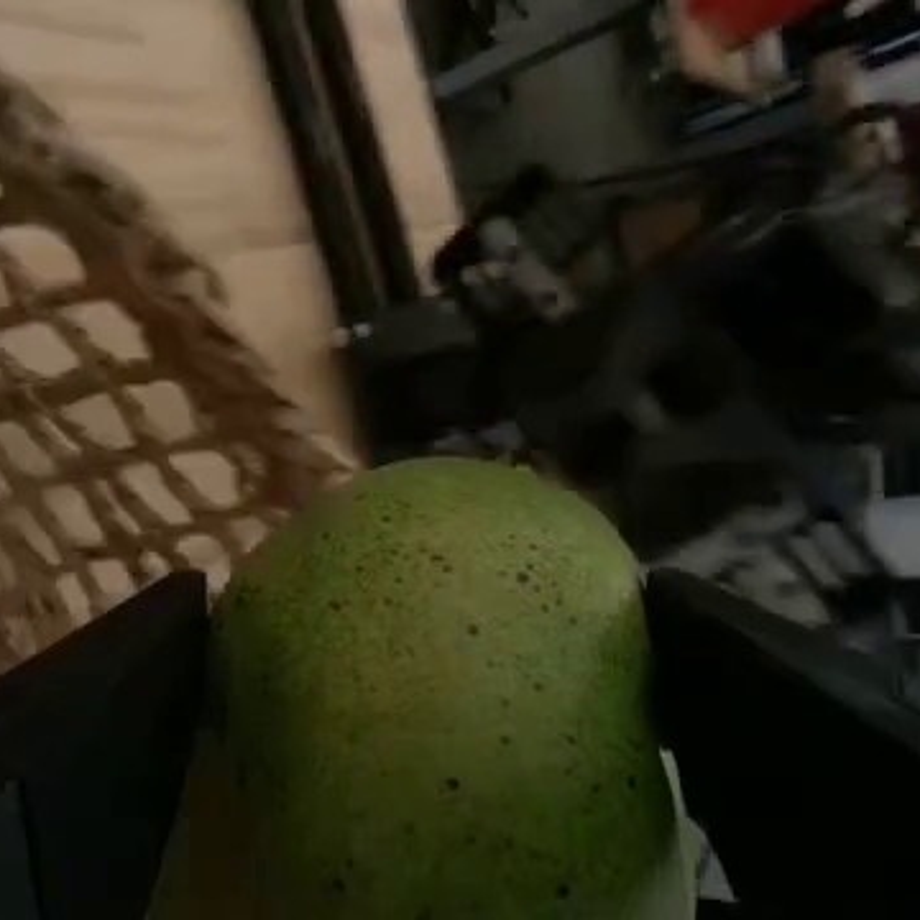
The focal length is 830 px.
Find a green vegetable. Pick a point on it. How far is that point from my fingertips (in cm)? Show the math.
Where the fingertips would meet: pixel (436, 613), depth ≈ 11.0 cm
Green vegetable: pixel (430, 668), depth ≈ 8.4 cm
Ahead = object depth − fingertip depth = 8.4 − 11.0 = -2.6 cm
Right of the fingertips ≈ -0.3 cm
Down from the fingertips ≈ 0.1 cm
Distance = √(ahead² + right² + down²) = √((-2.6)² + (-0.3)² + 0.1²) = 2.6 cm
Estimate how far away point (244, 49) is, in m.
0.472
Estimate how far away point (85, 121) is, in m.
0.379
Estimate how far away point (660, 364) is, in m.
0.274
